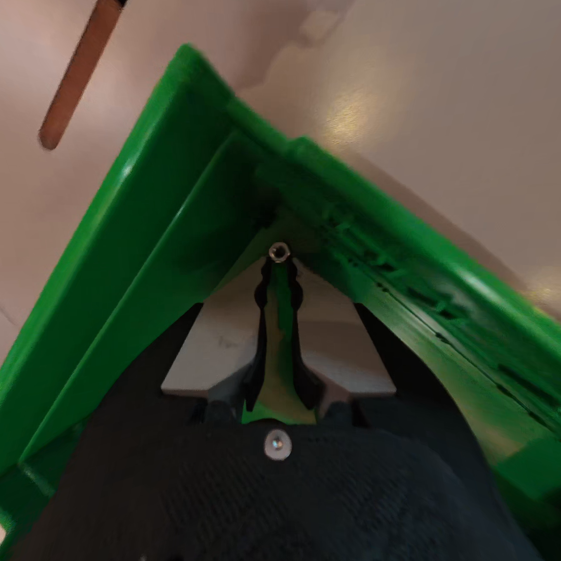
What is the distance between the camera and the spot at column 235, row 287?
10.4 cm
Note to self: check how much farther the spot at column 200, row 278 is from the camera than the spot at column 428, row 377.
7.0 cm
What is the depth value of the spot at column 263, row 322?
8.6 cm
